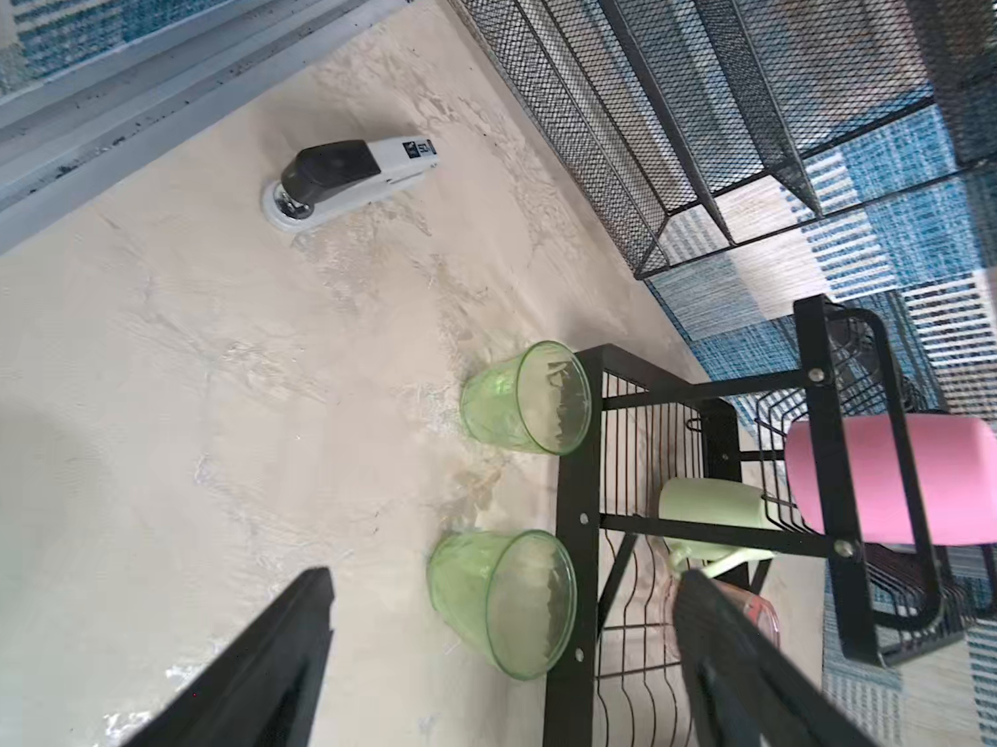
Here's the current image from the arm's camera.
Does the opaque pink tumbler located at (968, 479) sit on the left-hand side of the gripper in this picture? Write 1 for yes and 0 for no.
0

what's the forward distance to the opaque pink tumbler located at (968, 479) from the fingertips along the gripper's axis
Roughly 0.132 m

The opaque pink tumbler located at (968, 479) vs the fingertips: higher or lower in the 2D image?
Higher

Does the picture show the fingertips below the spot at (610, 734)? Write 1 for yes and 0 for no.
0

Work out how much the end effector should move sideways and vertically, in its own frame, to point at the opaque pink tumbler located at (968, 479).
0.268 m to the right and 0.093 m down

